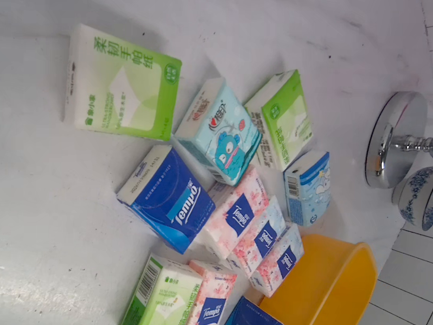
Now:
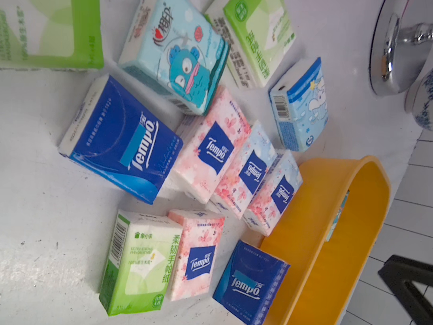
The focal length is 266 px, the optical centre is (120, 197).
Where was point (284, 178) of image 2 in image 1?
[289, 248]
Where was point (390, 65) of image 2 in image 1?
[382, 163]
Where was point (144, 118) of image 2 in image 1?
[191, 183]
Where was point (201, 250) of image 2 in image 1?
[214, 301]
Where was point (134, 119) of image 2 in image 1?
[183, 184]
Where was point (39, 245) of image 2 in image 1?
[82, 274]
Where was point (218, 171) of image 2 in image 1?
[238, 234]
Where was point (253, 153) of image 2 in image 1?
[268, 223]
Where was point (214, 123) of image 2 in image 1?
[242, 194]
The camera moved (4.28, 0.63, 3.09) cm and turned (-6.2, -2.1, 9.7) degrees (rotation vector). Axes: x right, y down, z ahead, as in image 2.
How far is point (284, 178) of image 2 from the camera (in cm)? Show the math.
In image 1: (289, 248)
Lens distortion: small
Without the rotation = (289, 248) rotated by (6.2, 2.1, -9.7) degrees = (305, 189)
Disparity in x = 305 - 284 = 21 px
Pixels from centre = 305 - 120 = 185 px
Depth = (focal length * move right - pixels from centre * move ahead) / disparity = (266 * 4.28 - 185 * 3.09) / 21 = (1138.48 - 571.65) / 21 = 566.83 / 21 = 27.0 cm
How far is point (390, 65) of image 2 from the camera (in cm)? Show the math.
In image 1: (382, 163)
Lens distortion: small, but non-square pixels can throw off triangulation
Depth by eye ≈ 34.6 cm
